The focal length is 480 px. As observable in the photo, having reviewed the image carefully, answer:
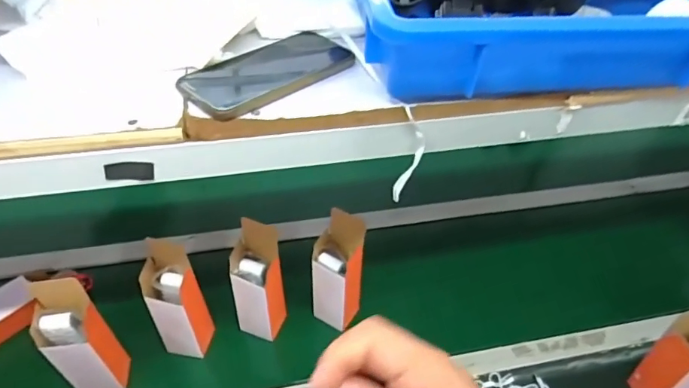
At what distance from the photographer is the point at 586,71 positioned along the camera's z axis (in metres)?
0.423

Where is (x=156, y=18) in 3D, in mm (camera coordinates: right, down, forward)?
(-181, -169, 465)

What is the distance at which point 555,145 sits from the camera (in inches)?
51.77

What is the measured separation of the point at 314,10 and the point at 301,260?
0.486m

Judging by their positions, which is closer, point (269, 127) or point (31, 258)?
point (269, 127)

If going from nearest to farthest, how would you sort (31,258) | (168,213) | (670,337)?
(670,337) < (31,258) < (168,213)

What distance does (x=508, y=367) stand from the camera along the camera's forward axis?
833 millimetres

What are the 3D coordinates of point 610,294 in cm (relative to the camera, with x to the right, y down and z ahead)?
(73.5, 27.6, 132.5)

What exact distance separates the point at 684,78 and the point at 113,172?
50.9 centimetres

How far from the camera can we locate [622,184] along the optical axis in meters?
1.171

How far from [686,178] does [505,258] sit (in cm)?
60.0

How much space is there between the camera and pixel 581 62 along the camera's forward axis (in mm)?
410

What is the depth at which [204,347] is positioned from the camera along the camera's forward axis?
812 mm

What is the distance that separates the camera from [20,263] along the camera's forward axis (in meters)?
0.923

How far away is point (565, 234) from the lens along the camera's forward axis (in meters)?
1.378

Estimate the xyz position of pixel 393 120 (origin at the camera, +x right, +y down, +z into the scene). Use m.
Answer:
(0.044, -0.065, 0.425)

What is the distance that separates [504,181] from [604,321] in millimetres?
481

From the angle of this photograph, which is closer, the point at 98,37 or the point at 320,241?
the point at 98,37

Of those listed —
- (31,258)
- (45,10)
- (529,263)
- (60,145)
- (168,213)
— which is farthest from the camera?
(168,213)

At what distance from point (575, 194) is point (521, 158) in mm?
181

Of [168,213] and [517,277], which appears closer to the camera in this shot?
[517,277]

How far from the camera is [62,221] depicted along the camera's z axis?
1.652 metres

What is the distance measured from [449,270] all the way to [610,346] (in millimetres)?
862
